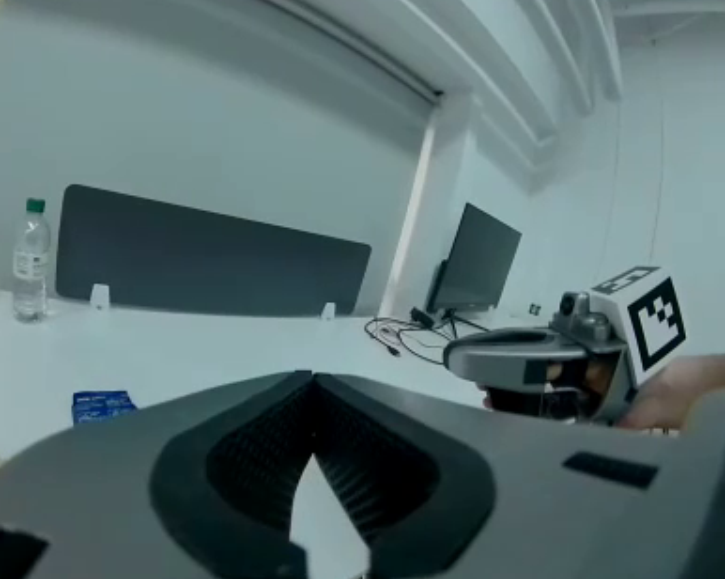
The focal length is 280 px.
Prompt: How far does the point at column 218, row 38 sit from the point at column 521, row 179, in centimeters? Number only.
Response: 183.6

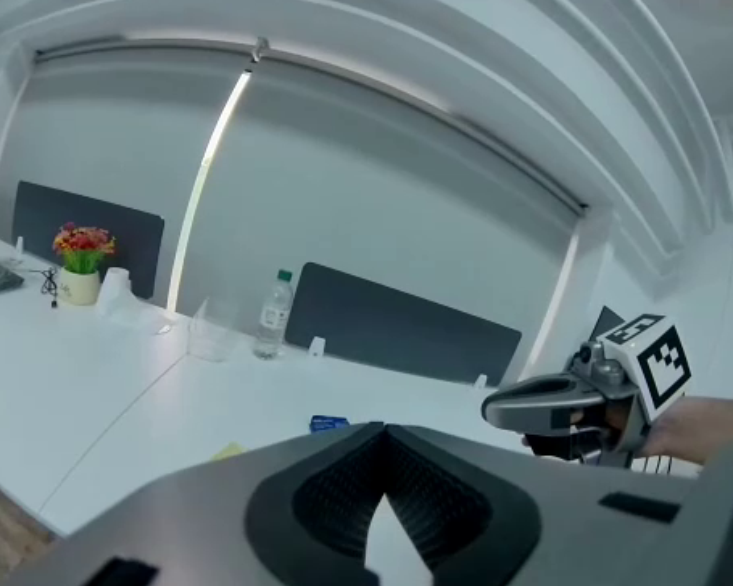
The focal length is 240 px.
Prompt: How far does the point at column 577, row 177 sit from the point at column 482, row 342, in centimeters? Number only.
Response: 99.7

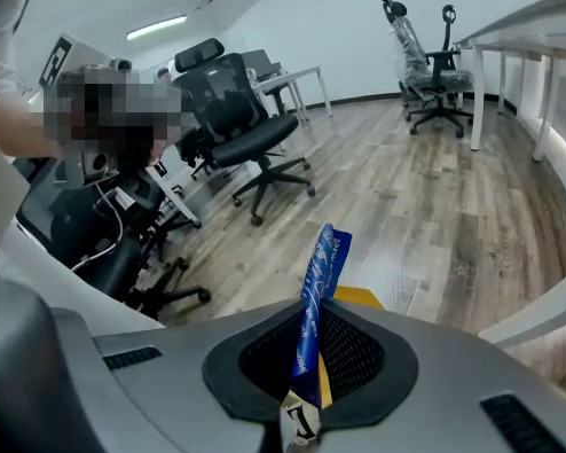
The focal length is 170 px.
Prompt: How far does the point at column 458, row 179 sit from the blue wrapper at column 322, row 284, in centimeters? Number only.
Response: 107.2

